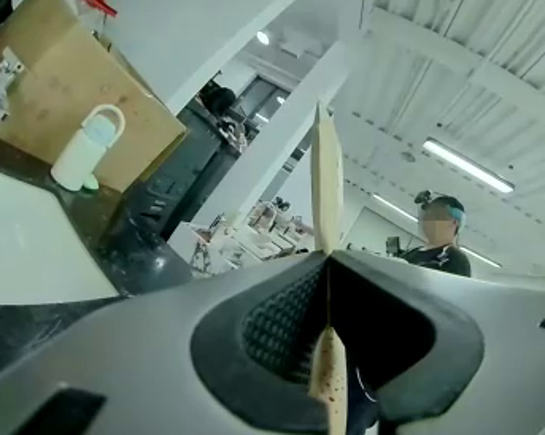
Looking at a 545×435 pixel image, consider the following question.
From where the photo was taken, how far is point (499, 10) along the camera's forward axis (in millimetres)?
749

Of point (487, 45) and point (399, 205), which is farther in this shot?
point (399, 205)

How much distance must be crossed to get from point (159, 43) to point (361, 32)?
162.3 centimetres

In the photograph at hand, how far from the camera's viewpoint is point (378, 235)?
16.111 feet

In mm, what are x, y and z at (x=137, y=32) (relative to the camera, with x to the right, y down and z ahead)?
(-858, -988, 1080)

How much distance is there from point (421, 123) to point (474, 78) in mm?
1319

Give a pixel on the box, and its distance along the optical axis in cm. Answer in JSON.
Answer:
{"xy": [329, 199], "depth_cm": 11.6}

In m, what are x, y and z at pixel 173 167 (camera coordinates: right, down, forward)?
(-0.594, -0.272, 1.419)

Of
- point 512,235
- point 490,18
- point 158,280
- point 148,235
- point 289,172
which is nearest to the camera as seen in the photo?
point 158,280

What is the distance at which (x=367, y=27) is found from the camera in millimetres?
1489

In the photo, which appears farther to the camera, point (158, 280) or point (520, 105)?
point (520, 105)

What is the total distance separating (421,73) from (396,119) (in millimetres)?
1045

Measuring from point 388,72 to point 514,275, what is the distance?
4.96 m

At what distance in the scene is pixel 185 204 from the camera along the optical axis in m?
1.83

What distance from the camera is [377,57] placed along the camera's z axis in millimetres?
1979

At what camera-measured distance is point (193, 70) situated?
95.0 cm

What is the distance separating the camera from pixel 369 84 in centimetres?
248.1

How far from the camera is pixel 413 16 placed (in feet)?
4.14
